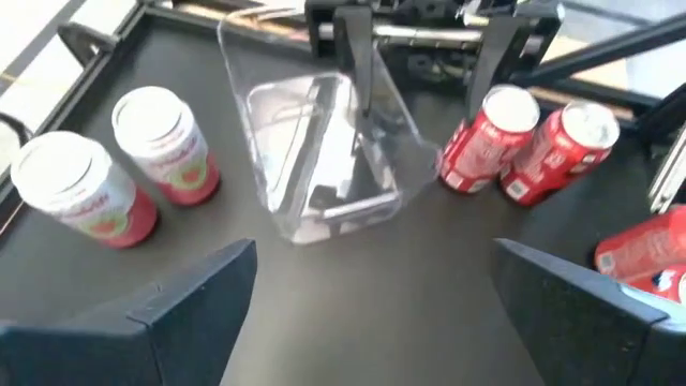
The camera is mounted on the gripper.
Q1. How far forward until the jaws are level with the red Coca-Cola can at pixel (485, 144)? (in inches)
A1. 8.7 inches ahead.

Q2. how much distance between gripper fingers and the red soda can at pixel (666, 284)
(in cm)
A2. About 31.5 centimetres straight-line.

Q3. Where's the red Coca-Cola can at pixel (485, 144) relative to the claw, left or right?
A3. I'm going with right.

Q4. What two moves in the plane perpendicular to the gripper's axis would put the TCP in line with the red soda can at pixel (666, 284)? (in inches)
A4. The gripper should go 10.0 inches to the right and 4.3 inches down.

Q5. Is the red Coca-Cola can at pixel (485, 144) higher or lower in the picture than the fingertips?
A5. The red Coca-Cola can at pixel (485, 144) is higher in the picture.

